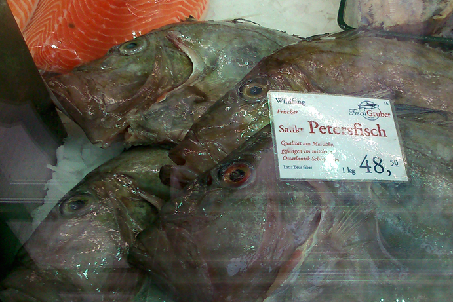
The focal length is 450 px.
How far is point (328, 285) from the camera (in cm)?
32.3
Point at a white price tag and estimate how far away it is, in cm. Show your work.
Location: (335, 137)
Endpoints: (271, 123), (401, 153)
Apparent size = sqrt((401 - 271)**2 + (153 - 123)**2) = 133 px
Real size ~ 10.3 cm
Distance = focal length * real size / apparent size = 450 * 10.3 / 133 = 34.8 cm
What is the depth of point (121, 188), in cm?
40.0
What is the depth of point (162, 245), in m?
0.31
